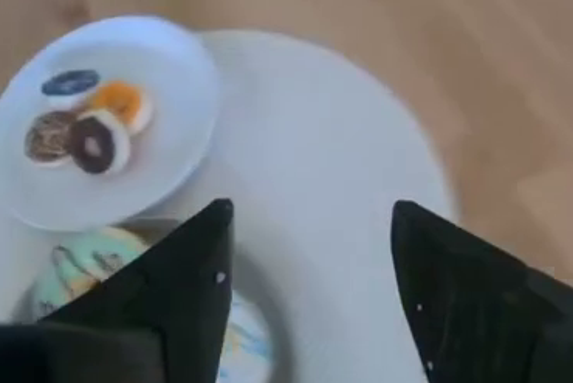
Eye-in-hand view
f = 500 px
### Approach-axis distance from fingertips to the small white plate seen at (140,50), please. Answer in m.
Roughly 0.346 m.

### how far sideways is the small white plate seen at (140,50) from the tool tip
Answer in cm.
12.3 cm to the left or so.

